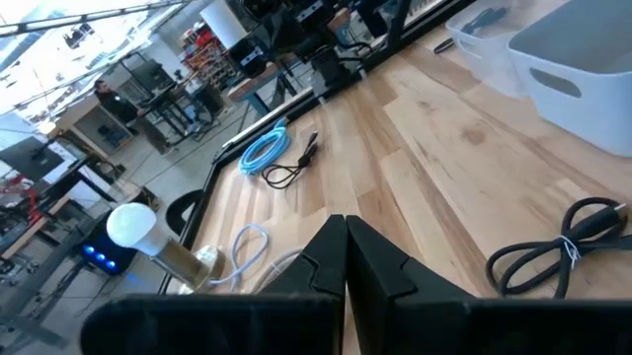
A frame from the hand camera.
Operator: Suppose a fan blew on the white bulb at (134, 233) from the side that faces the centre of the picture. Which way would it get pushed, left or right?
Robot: left
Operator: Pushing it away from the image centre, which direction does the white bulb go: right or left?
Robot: left
